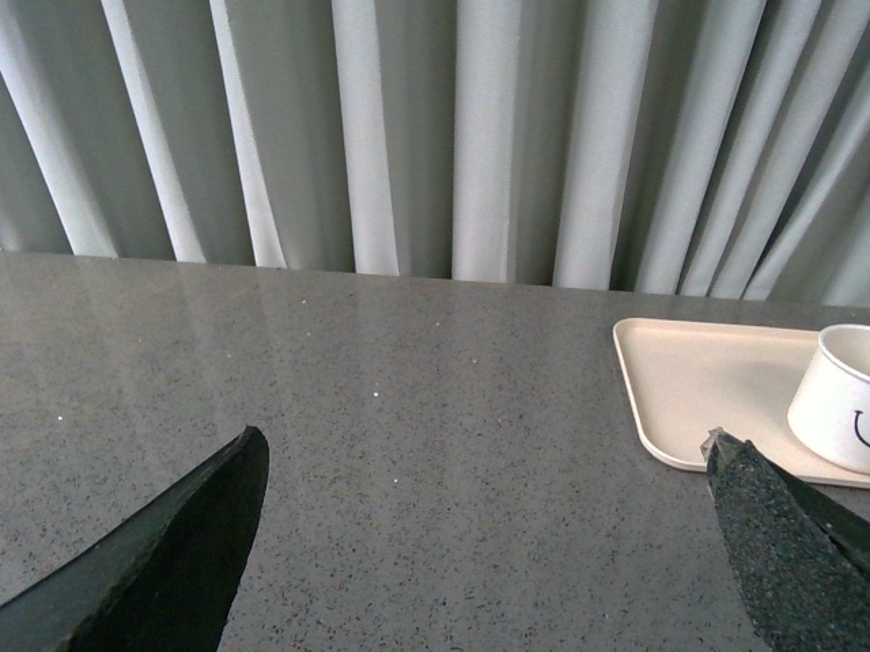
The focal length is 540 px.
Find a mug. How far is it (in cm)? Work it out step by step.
Location: (829, 413)
Opposite edges: (828, 328), (828, 459)
Size in pixels = 459 - 328 = 131 px
Physical size ≈ 10.3 cm
Distance from the camera = focal length × physical size / size in pixels = 540 × 10.3 / 131 = 42.5 cm
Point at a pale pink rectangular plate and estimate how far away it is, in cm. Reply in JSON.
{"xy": [696, 376], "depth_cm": 53.0}
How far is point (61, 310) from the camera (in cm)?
64.2
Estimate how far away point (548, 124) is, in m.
0.618
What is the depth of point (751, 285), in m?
0.674
